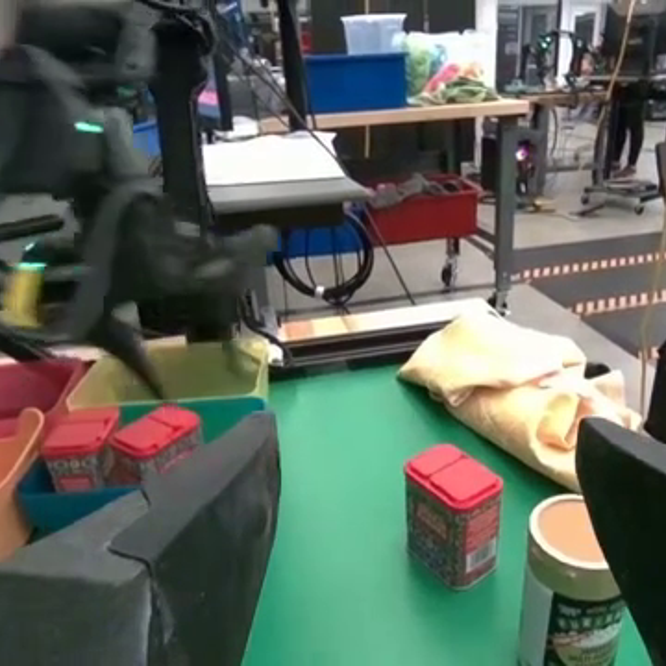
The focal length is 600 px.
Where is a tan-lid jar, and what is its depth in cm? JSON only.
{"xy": [578, 574], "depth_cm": 31.1}
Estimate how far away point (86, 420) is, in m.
0.508
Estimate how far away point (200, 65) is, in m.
0.608
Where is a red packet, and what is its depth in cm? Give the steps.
Pixel: (448, 515)
Opposite edges: (453, 444), (453, 589)
Apparent size = 589 - 444 = 145 px
True size ≈ 10.4 cm
Depth = focal length × true size / apparent size = 600 × 10.4 / 145 = 43.0 cm
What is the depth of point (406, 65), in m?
2.294
